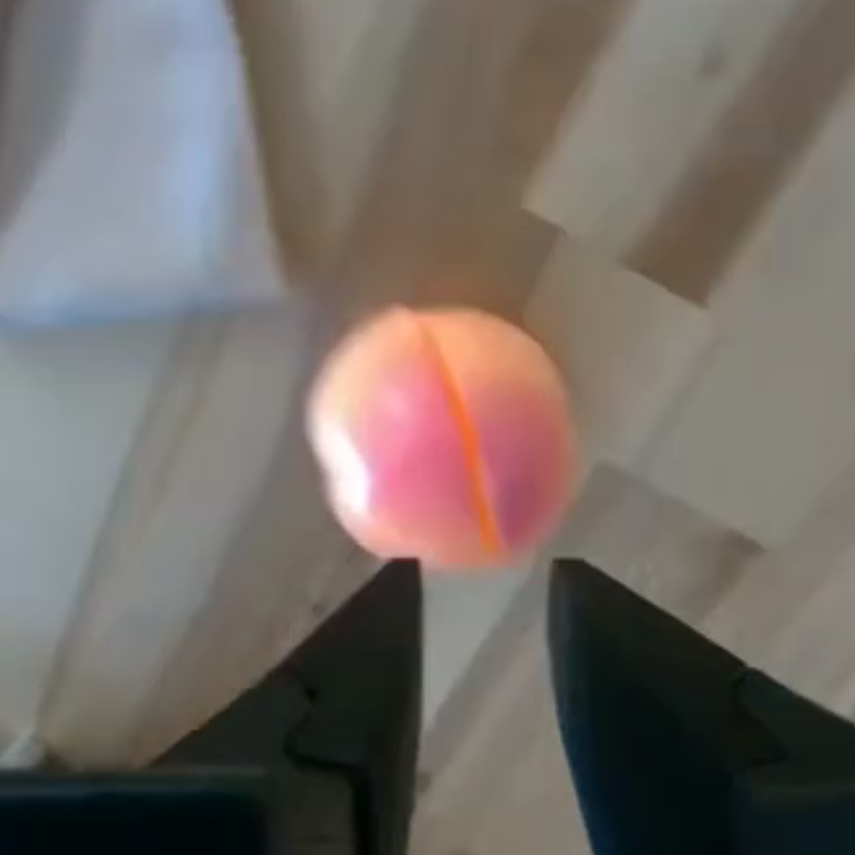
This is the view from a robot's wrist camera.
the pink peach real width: 5.3 centimetres
